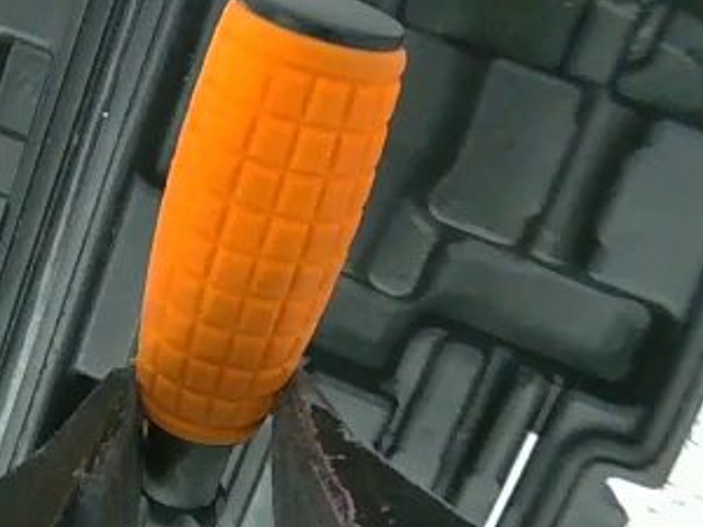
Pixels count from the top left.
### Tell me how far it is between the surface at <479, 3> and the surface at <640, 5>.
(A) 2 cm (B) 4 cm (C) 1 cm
(B) 4 cm

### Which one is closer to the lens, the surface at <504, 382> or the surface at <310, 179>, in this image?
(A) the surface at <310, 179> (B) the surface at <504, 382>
(A) the surface at <310, 179>

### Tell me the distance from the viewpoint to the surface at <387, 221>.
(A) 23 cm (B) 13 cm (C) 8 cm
(A) 23 cm

